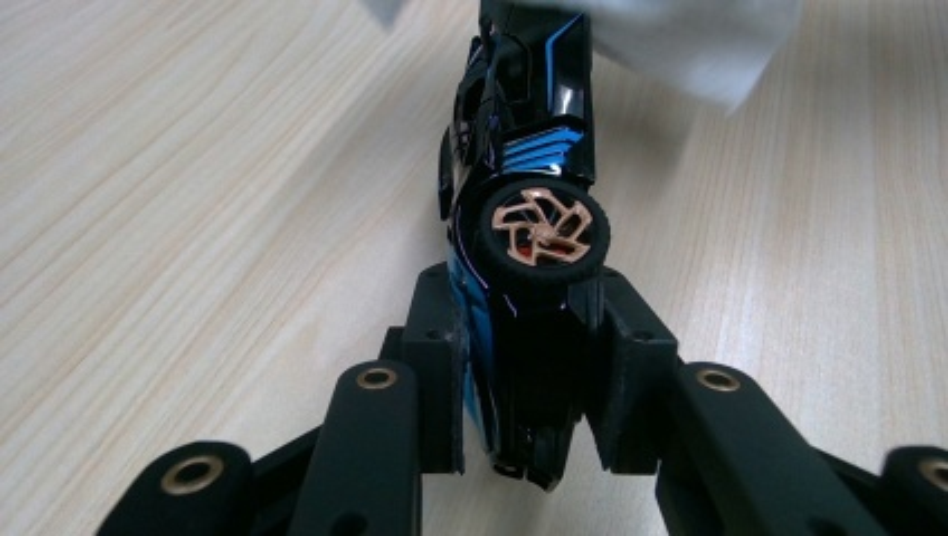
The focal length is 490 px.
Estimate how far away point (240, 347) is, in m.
0.144
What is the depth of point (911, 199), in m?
0.160
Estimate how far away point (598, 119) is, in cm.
18.9
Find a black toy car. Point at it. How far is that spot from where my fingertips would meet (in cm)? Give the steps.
Where the fingertips would meet: pixel (515, 300), depth ≈ 11.4 cm
Black toy car: pixel (528, 226), depth ≈ 7.7 cm
Forward = object depth - fingertip depth = 7.7 - 11.4 = -3.7 cm
Right of the fingertips ≈ -0.1 cm
Down from the fingertips ≈ -1.4 cm
Total distance = sqrt(forward^2 + right^2 + down^2) = sqrt((-3.7)^2 + (-0.1)^2 + (-1.4)^2) = 4.0 cm
